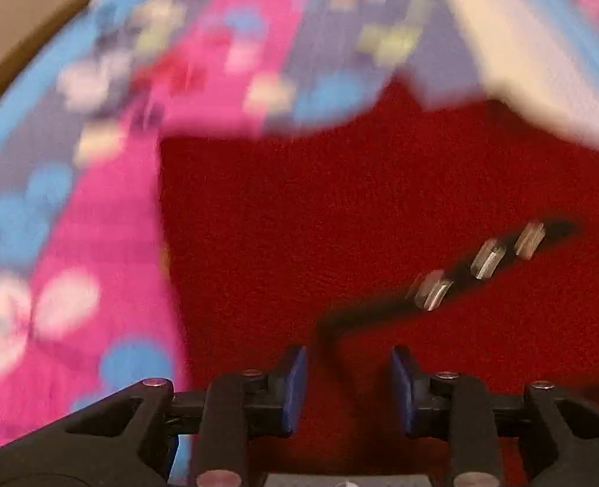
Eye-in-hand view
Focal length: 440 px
What distance is the spot at (447, 299) from the camera at? 0.185 m.
Which is farther from the spot the photo was taken from, the spot at (494, 474) or the spot at (576, 268)? The spot at (576, 268).
Is the camera closer to the spot at (101, 292) than to the spot at (265, 306)? No.
Find the distance between the spot at (133, 432) and the camera. 0.074 m.
In this picture, how far from the camera is the spot at (44, 118)? 0.299 m.
What's the as-the-crow-flies distance from the spot at (494, 474) to the spot at (447, 299)? 0.132 m.
I want to know how far the spot at (44, 118) is from the spot at (576, 268). 0.383 m.
